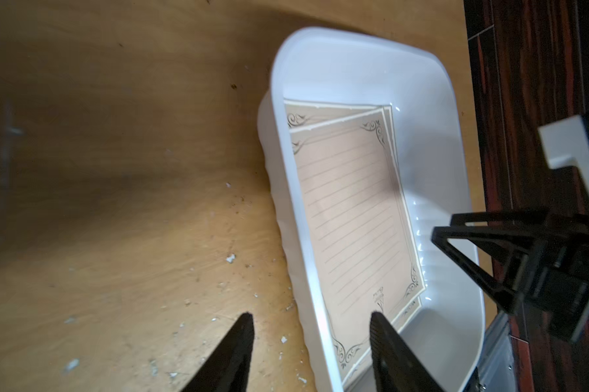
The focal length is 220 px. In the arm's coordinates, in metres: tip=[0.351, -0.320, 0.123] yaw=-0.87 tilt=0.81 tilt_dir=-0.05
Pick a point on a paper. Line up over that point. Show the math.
Paper: at (344, 150)
Going straight down, the gripper lands at: (232, 273)
Offset right in the picture ≈ 0.117 m
Offset up in the picture ≈ 0.113 m
Picture right, in the arm's axes = (cos(yaw), sin(yaw)) = (cos(-0.87), sin(-0.87)) = (0.645, -0.764)
Picture up, in the arm's axes = (-sin(yaw), cos(yaw)) = (0.764, 0.645)
Move = offset right × picture right + offset up × picture up = 0.117 × (0.645, -0.764) + 0.113 × (0.764, 0.645) = (0.162, -0.017) m
Target = tip + move = (0.351, -0.320) + (0.162, -0.017) = (0.513, -0.337) m
Distance to move = √(0.162² + (-0.017)²) = 0.163 m
Lined up already (within 0.02 m)? 0.163 ≥ 0.02, so no
